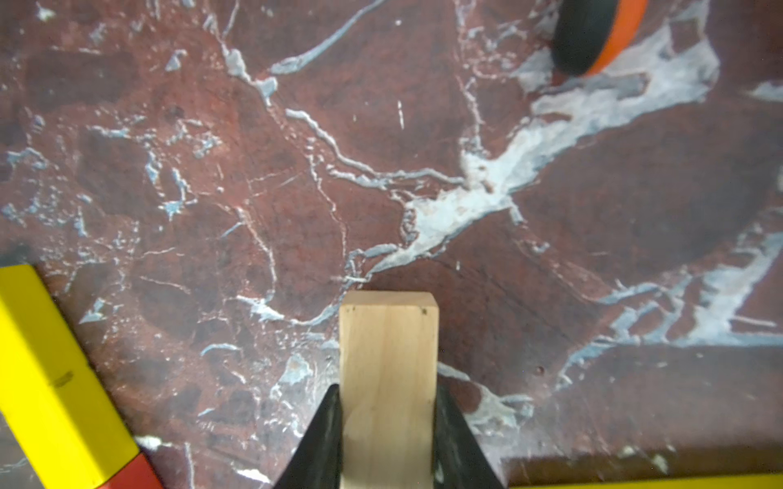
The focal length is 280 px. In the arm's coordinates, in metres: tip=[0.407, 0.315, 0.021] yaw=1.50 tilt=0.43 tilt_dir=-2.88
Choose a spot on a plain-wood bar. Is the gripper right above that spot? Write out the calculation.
Plain-wood bar: at (387, 339)
Going straight down, the gripper lands at: (386, 396)
Gap right in the picture ≈ 0.001 m
Gap up in the picture ≈ 0.024 m
Picture right, in the arm's axes = (cos(yaw), sin(yaw)) = (cos(1.50), sin(1.50)) = (0.071, 0.997)
Picture up, in the arm's axes = (-sin(yaw), cos(yaw)) = (-0.997, 0.071)
Move = gap right × picture right + gap up × picture up = 0.001 × (0.071, 0.997) + 0.024 × (-0.997, 0.071) = (-0.024, 0.003) m
New position = tip + move = (0.407, 0.315) + (-0.024, 0.003) = (0.383, 0.318) m
Length of the move = √((-0.024)² + 0.003²) = 0.024 m
Lined up (within 0.02 m)? 0.024 ≥ 0.02, so no
